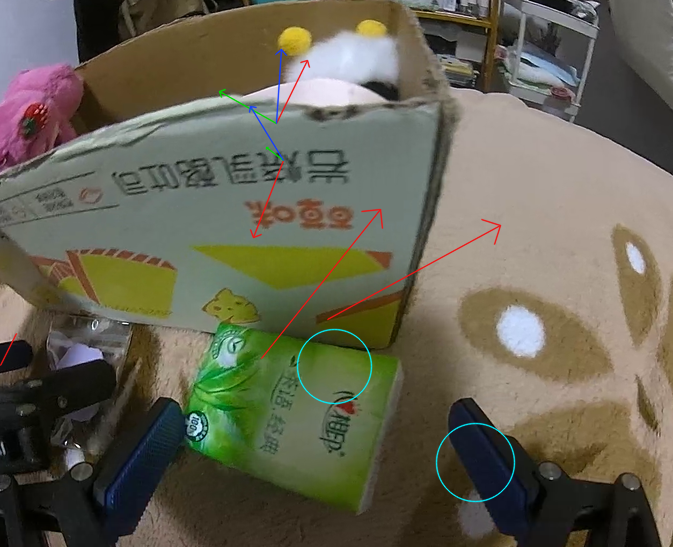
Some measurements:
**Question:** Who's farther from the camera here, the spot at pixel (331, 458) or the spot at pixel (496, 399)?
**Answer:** The spot at pixel (496, 399).

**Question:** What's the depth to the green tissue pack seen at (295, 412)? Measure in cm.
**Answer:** Approx. 9.7 cm.

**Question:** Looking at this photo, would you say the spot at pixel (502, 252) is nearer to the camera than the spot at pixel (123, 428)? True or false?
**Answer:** False.

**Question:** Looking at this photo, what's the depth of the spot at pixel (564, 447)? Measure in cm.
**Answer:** Approx. 10.7 cm.

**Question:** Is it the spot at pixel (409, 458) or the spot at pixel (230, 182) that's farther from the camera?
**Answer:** The spot at pixel (409, 458).

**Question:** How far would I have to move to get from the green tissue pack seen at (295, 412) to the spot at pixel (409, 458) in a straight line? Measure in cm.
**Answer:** Approx. 5.4 cm.

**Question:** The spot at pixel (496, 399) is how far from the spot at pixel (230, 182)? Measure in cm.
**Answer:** Approx. 13.1 cm.

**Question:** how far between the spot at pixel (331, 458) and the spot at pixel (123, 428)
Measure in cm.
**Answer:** Approx. 11.4 cm.

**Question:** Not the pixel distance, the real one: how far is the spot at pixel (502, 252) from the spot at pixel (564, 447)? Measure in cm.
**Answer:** Approx. 10.8 cm.

